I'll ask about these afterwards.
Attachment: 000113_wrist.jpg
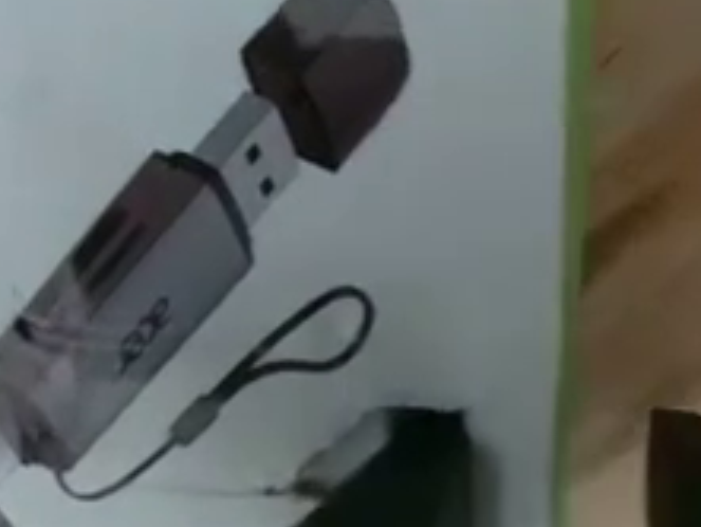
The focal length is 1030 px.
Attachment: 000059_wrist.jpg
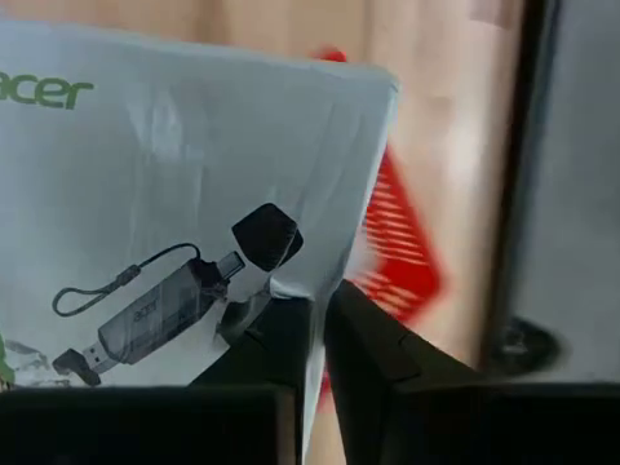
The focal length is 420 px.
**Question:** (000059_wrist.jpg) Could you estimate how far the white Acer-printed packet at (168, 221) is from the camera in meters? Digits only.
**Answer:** 0.098

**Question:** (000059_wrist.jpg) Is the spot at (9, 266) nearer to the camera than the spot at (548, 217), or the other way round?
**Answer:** spot at (9, 266)

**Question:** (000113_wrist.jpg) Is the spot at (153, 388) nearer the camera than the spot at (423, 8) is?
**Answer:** No

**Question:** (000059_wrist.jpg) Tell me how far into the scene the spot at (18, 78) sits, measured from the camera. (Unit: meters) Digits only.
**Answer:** 0.089

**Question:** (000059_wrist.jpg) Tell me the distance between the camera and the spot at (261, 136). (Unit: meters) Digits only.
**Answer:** 0.094

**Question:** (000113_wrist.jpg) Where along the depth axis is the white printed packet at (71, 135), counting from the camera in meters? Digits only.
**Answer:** 0.104

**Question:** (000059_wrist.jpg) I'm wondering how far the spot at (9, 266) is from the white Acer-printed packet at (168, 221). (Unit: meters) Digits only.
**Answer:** 0.042

